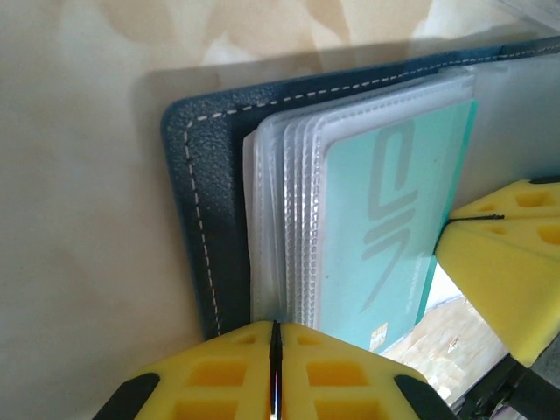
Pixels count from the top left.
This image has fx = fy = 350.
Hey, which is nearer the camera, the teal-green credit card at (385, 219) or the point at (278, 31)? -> point at (278, 31)
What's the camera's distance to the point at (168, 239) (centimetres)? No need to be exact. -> 7
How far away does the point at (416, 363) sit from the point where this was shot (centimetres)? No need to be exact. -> 19
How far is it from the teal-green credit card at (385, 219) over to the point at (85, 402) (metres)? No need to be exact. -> 0.08
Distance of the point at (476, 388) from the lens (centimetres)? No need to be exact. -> 33
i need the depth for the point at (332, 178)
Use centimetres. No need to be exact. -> 7
